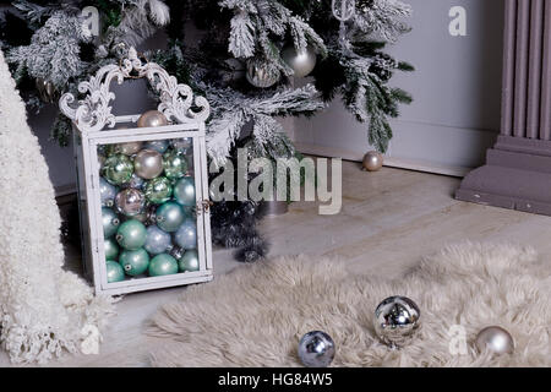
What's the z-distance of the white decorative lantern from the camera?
That's 2.48 meters.

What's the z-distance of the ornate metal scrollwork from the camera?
That's 2.48 meters.

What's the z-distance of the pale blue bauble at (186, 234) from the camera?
That's 2.52 meters.

